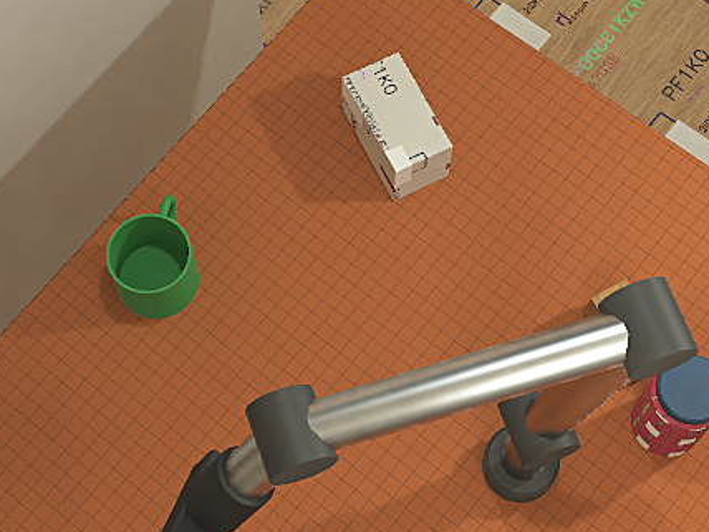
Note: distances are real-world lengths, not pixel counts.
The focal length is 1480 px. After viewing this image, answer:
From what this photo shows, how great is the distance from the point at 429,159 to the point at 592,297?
22.8 cm

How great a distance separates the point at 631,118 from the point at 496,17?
2.964 feet

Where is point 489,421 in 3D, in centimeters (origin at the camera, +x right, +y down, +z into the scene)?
(14.3, 16.5, 157.8)

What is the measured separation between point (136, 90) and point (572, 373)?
3.344 ft

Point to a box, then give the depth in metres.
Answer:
(396, 126), 1.612 metres

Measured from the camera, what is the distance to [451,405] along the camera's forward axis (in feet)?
3.902

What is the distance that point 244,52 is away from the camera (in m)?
2.268

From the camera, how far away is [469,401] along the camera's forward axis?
1.190 metres

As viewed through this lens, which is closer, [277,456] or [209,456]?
[277,456]

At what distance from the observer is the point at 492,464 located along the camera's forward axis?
5.006 ft

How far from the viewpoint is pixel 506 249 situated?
1.647m

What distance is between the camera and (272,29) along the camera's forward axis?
2.557m

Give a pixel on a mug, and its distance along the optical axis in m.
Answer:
(153, 262), 1.635 m

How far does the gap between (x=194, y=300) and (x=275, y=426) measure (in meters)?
0.457

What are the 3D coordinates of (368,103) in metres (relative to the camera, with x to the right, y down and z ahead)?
(0.015, -0.177, 1.622)

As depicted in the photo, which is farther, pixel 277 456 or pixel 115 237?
pixel 115 237

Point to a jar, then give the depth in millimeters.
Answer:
(680,406), 1443 millimeters

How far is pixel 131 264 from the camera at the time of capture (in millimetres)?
1634

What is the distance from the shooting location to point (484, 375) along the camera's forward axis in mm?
1184
